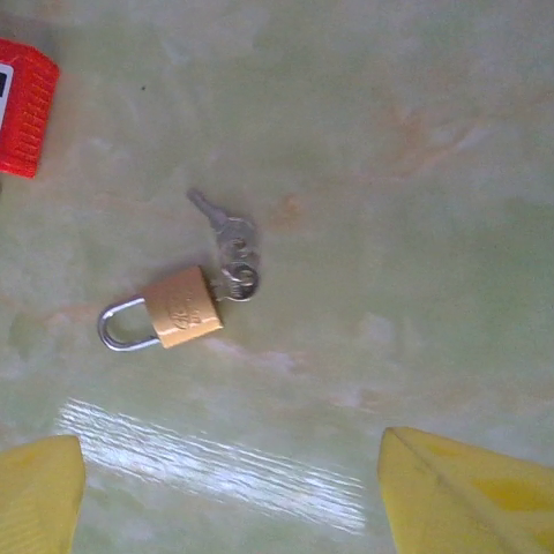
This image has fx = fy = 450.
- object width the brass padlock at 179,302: 2.4cm.
